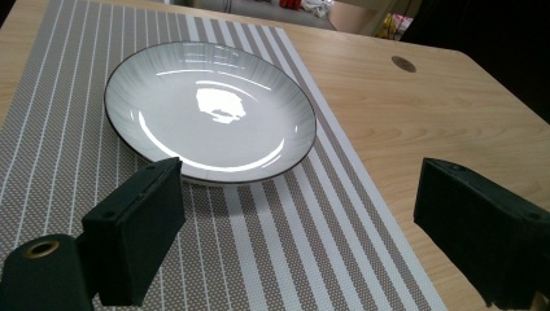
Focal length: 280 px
Given pixel 83,47 and pixel 170,145, the farther one from the lens is pixel 83,47.
The distance from the camera to pixel 75,171 is 7.9 inches.
The camera sees pixel 153,257 at a depth of 2.9 inches.
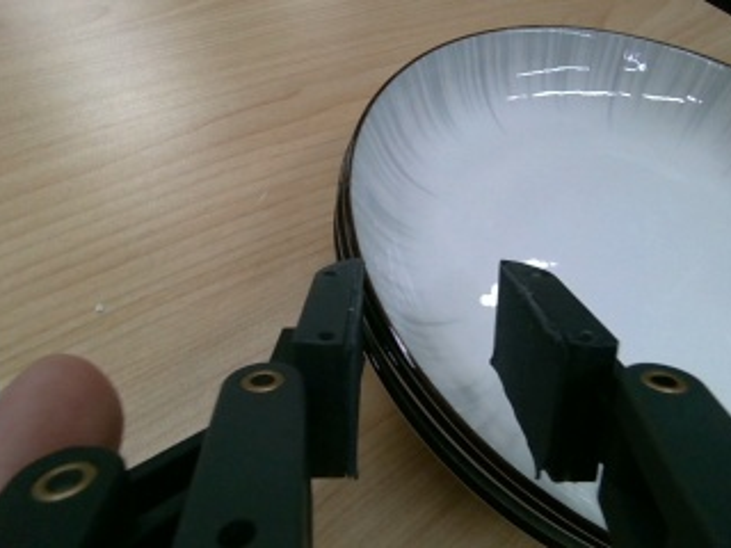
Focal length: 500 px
Given pixel 451,441 and pixel 156,85, the farther one from the lens is pixel 156,85.
The distance from the camera to pixel 83,304 is 5.9 inches.
The camera sees pixel 268,357 at a depth of 5.8 inches.
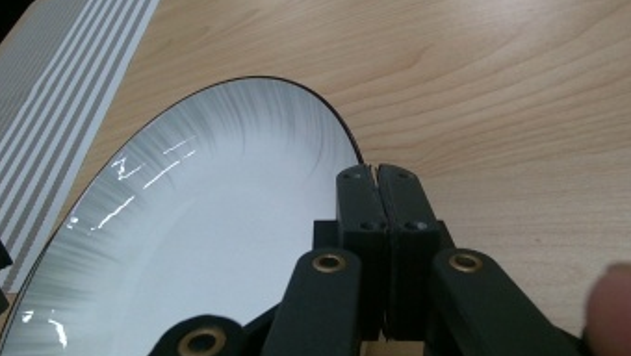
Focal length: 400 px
Given pixel 153,284 and pixel 141,0, the farther one from the lens is pixel 141,0.
The distance from the camera to pixel 264,97 is 7.5 inches.
The camera sees pixel 310,143 at a depth of 7.0 inches.
